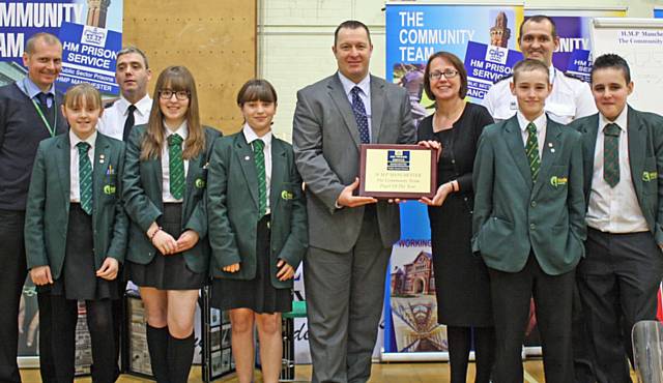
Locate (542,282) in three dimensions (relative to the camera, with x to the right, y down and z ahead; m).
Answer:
(0.88, 0.38, 2.86)

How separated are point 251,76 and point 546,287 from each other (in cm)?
271

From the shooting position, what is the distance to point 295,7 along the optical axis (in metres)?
6.01

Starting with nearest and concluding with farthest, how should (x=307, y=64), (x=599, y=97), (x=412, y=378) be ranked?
(x=599, y=97) → (x=412, y=378) → (x=307, y=64)

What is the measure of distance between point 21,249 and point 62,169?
0.51 meters

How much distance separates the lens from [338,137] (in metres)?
3.10

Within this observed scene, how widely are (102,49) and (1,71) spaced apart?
62cm

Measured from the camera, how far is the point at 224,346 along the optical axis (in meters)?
3.92

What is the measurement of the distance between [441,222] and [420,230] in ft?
3.97

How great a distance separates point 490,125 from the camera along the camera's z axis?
9.75 feet

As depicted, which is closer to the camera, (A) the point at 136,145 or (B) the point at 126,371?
(A) the point at 136,145

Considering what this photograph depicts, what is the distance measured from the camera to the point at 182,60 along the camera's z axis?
4883 mm

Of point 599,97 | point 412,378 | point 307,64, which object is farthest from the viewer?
point 307,64

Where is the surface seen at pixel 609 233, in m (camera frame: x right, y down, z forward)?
(1.21, 0.18, 2.97)

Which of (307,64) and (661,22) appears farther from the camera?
(307,64)

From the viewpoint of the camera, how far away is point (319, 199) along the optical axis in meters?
3.10

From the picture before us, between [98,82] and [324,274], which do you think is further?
[98,82]

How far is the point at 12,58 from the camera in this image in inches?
163

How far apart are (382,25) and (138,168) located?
138 inches

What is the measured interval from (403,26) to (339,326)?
6.79 ft

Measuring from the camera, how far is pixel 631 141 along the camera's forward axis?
2951 millimetres

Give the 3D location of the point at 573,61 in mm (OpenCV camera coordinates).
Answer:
(1730, -930, 4906)

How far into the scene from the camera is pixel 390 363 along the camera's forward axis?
14.1ft
